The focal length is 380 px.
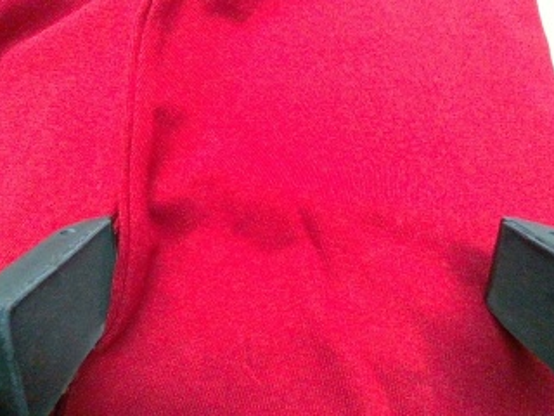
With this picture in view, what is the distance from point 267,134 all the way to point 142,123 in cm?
3.5

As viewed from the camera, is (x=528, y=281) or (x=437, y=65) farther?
(x=437, y=65)

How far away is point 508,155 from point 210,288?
0.281ft

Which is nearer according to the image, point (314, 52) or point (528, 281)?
point (528, 281)

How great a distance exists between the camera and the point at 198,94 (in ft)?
0.38

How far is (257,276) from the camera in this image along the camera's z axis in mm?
92

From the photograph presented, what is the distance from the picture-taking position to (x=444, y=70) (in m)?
0.11

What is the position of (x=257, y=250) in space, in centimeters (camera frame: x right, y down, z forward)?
(-0.5, 1.1, 9.4)

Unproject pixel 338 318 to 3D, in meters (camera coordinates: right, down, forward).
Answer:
(0.014, 0.025, 0.087)

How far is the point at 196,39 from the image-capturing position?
12.4cm

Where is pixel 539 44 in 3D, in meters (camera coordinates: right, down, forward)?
(0.089, -0.055, 0.128)

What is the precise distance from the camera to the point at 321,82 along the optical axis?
0.374ft

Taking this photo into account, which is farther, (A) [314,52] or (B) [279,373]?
(A) [314,52]

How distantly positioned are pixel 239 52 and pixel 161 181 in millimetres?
54

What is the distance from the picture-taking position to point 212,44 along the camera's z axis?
0.12m

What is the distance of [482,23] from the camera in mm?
131

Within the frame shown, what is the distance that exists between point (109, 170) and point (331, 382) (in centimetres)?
7.6

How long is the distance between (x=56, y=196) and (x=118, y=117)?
0.091 ft

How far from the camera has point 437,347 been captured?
0.09 meters

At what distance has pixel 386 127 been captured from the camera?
0.10 meters

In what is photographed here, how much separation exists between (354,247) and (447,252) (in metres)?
0.02
